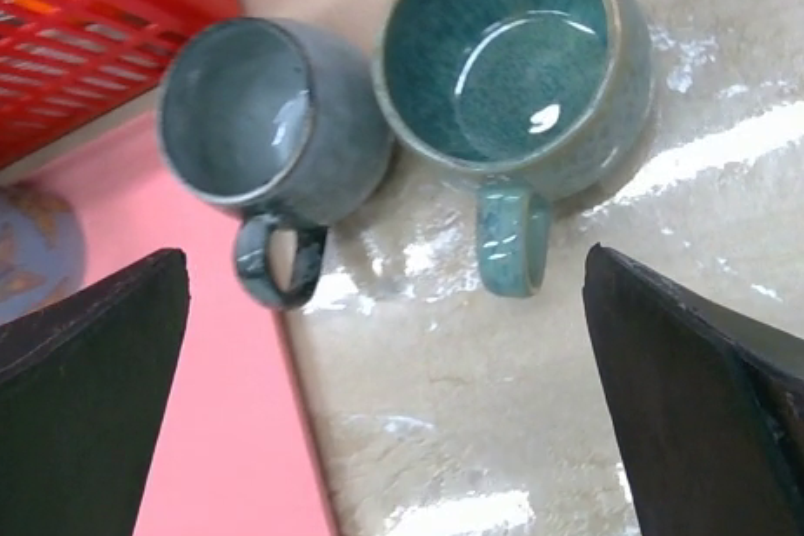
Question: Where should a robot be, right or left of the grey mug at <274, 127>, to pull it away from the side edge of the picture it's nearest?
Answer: right

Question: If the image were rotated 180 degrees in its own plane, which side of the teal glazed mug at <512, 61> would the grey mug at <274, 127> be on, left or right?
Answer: right

